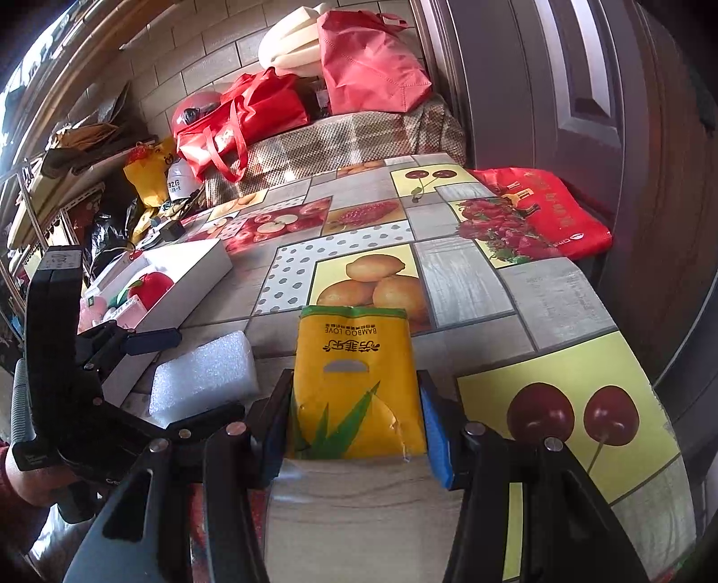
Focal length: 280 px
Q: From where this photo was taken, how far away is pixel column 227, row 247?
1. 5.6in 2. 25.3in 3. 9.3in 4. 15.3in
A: 4. 15.3in
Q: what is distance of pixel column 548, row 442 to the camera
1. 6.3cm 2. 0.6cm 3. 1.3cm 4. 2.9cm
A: 1. 6.3cm
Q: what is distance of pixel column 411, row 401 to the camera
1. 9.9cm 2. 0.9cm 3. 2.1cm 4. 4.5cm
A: 1. 9.9cm
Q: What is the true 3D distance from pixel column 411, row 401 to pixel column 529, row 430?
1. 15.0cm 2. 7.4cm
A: 2. 7.4cm
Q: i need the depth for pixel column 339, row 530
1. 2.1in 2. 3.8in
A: 2. 3.8in
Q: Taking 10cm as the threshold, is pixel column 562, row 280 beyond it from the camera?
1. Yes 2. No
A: 1. Yes
